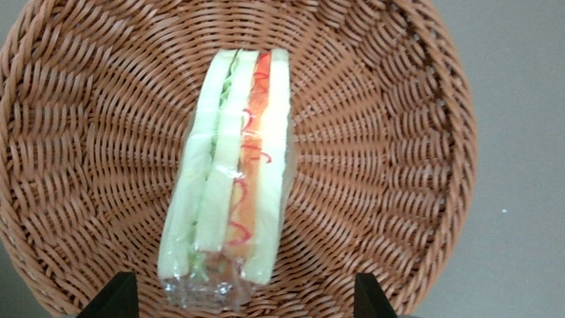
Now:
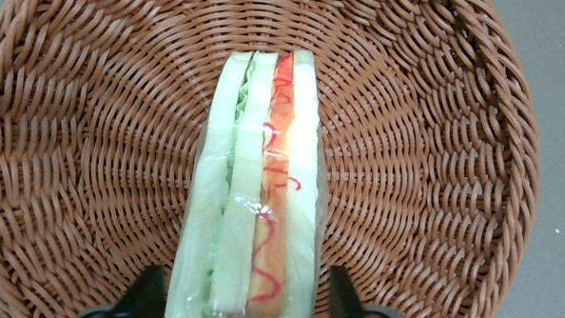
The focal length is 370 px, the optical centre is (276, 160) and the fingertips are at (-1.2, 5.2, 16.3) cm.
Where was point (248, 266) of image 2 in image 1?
[225, 218]
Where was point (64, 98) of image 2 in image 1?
[73, 87]
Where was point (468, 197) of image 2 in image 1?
[421, 177]
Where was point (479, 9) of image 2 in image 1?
[427, 17]
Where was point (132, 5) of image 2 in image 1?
[133, 7]
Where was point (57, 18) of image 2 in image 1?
[69, 18]
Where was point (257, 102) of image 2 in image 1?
[238, 92]
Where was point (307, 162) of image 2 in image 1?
[278, 141]
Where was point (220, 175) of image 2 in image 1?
[205, 149]
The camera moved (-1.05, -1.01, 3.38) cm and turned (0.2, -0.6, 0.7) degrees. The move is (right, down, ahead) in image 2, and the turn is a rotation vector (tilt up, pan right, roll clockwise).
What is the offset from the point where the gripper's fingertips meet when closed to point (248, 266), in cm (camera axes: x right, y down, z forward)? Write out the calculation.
Same point in image 1: (225, 218)
Lens distortion: small
Corrected for the turn = (225, 218) rotated by (-0.2, 0.6, -0.7) degrees = (230, 220)
Parallax in y = 220 - 266 = -46 px
Pixels from centre = 220 - 160 = 60 px
Depth = (focal length * move down - pixels from centre * move ahead) / parallax = (370 * (-1.01) - 60 * 3.38) / (-46) = (-373.7 - 202.8) / (-46) = -576.5 / (-46) = 12.5 cm
Right of the camera = (x - centre x) * depth / focal length = (248 - 276) * 12.5 / 370 = -0.9 cm
Down from the camera = (y - centre y) * depth / focal length = (266 - 160) * 12.5 / 370 = 3.6 cm
From the fingertips = (right, down, depth) - fingertips = (-0.9, 3.6, 12.5) - (-1.2, 5.2, 16.3) = (0.3, -1.6, -3.8) cm
Between the fingers? no
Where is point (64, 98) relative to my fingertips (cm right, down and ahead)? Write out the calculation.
Same point in image 1: (73, 87)
Lens distortion: small
Corrected for the turn = (73, 87) rotated by (-0.2, 0.6, -0.7) degrees = (77, 91)
Parallax in x = 77 - 64 = 13 px
Pixels from centre = 77 - 276 = -199 px
Depth = (focal length * move right - pixels from centre * move ahead) / parallax = (370 * (-1.05) - (-199) * 3.38) / 13 = (-388.5 - (-672.62)) / 13 = 284.12 / 13 = 21.9 cm
Right of the camera ~ -12.7 cm
Down from the camera ~ -3.7 cm
From the fingertips = (right, down, depth) - fingertips = (-12.7, -3.7, 21.9) - (-1.2, 5.2, 16.3) = (-11.5, -8.9, 5.6) cm
Between the fingers? no
